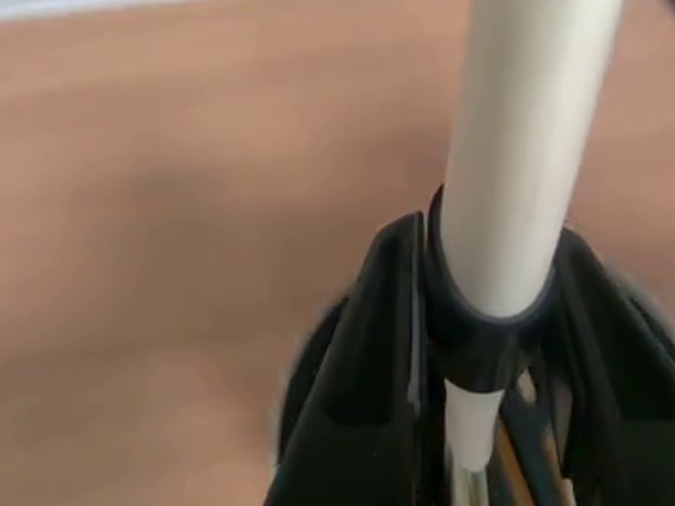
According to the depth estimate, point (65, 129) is 19.3 inches from the camera.
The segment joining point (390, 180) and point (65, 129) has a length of 9.6 inches.
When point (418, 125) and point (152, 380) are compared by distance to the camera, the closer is point (152, 380).
